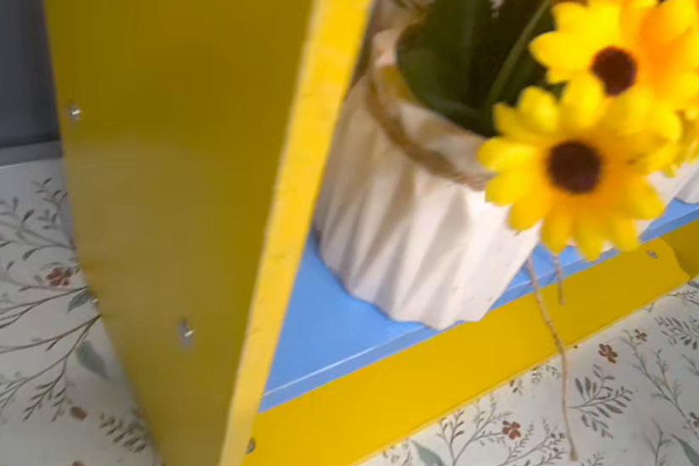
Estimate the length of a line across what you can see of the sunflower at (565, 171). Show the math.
Real size: about 3.6 cm
Edge pixels: (539, 89), (594, 258)
Size in the image = sqrt((594 - 539)^2 + (258 - 89)^2) = 178 px
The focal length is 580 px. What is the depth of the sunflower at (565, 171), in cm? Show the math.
Distance = focal length * real size / size in the image = 580 * 3.6 / 178 = 11.7 cm
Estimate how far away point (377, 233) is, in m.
0.211
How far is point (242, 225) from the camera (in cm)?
14.2
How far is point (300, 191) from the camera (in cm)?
12.7
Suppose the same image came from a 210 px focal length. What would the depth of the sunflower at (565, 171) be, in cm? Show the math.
Distance = focal length * real size / size in the image = 210 * 3.6 / 178 = 4.2 cm
